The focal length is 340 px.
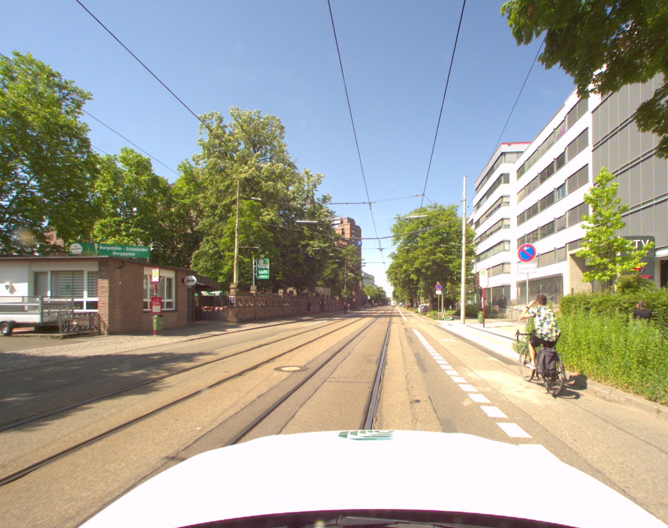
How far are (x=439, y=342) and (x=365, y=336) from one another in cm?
352

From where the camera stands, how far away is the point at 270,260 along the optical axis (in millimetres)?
32917

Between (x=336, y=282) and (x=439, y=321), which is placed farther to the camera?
(x=336, y=282)

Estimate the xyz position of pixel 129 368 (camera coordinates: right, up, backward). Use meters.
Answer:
(-4.58, -2.35, -7.99)

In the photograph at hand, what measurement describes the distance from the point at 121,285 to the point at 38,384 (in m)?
10.9

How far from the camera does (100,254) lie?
1583 cm

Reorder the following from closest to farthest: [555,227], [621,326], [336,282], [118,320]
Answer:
[621,326] → [118,320] → [555,227] → [336,282]

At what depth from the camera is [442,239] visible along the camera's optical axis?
3444cm

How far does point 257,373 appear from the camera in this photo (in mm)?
7367

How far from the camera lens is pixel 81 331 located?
49.2 ft

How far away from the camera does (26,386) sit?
648cm

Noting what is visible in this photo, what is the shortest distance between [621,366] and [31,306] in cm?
1936

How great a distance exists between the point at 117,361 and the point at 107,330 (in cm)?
762

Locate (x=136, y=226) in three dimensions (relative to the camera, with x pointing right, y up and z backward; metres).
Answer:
(-24.35, 4.34, -45.89)

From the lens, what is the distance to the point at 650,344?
18.7ft

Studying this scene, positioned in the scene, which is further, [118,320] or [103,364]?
[118,320]

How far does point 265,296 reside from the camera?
1224 inches

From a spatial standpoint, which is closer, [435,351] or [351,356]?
[351,356]

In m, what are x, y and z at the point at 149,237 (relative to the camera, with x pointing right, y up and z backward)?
(-23.15, 3.02, -46.24)

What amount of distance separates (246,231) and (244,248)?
1.54 m

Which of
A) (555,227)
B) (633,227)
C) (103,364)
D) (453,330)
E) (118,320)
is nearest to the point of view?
(103,364)

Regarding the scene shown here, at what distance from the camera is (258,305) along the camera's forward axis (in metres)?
29.2

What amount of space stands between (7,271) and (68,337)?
5771 millimetres
